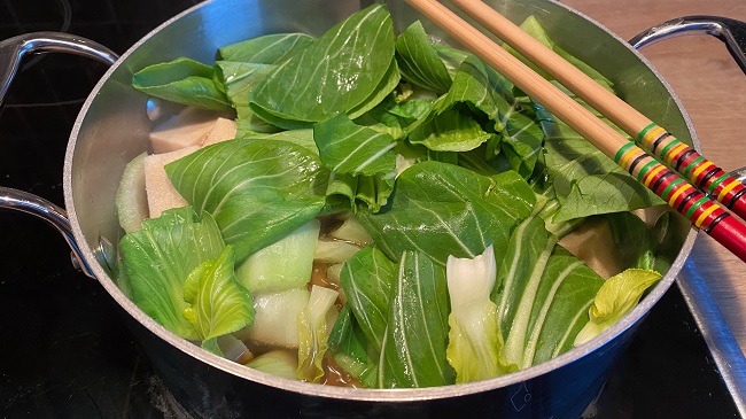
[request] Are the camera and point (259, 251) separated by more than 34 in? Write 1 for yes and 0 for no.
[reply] 0
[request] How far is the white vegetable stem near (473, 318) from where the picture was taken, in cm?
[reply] 33.7 cm
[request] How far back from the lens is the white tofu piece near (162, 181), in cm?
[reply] 40.9 cm
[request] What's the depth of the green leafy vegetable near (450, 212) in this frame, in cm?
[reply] 36.5 cm
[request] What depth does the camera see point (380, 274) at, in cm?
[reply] 36.1 cm
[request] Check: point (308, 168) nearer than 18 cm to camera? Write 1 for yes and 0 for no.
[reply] 0
